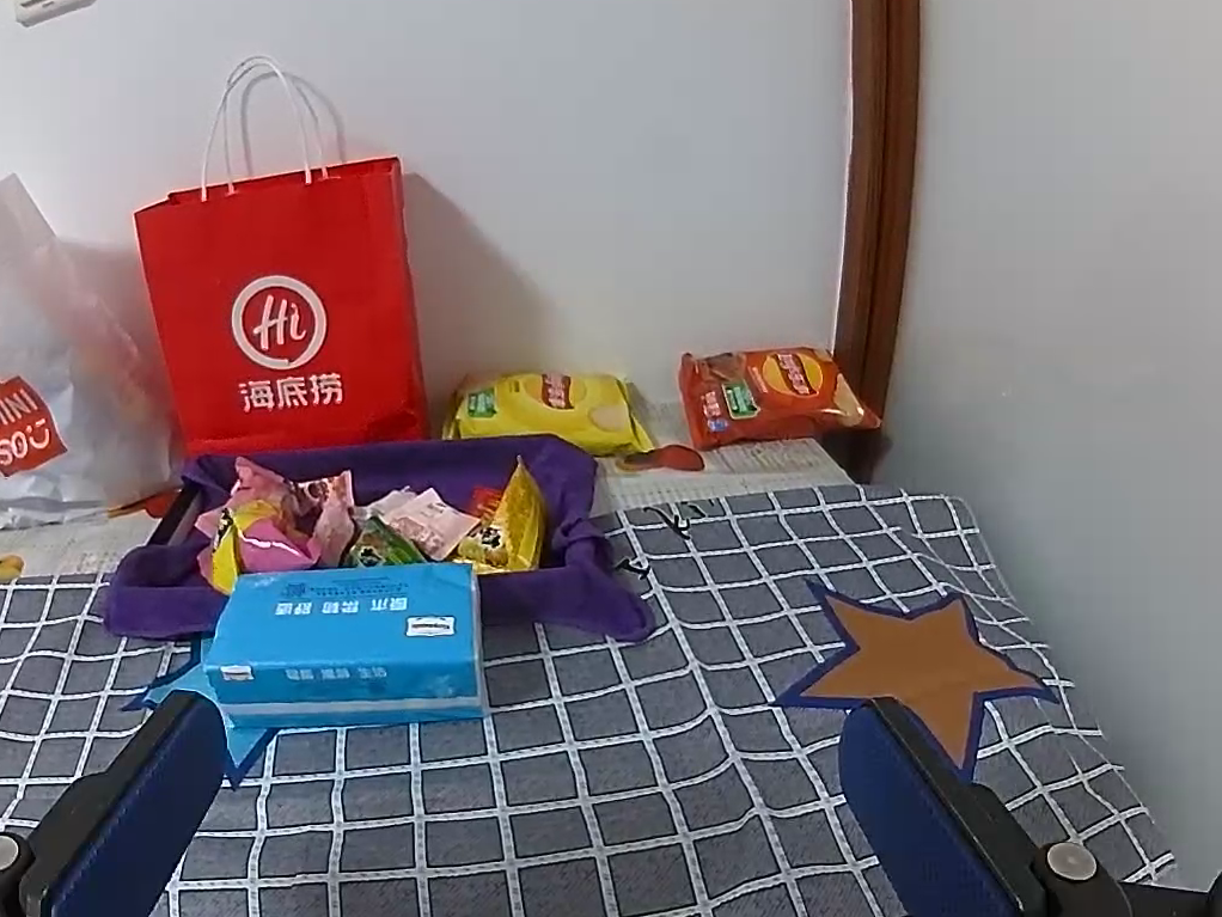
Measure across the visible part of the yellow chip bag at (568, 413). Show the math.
True size ≈ 16.8 cm
Endpoints: (454, 408), (635, 417)
Size in the image = √((635 − 454)² + (417 − 408)²) = 181 px
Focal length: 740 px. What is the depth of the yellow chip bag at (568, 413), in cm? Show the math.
Depth = focal length × true size ÷ size in the image = 740 × 16.8 ÷ 181 = 68.7 cm
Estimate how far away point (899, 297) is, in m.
0.690
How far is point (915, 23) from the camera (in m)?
0.534
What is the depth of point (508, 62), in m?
0.587
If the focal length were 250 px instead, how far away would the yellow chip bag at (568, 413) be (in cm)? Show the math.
Depth = focal length × true size ÷ size in the image = 250 × 16.8 ÷ 181 = 23.2 cm
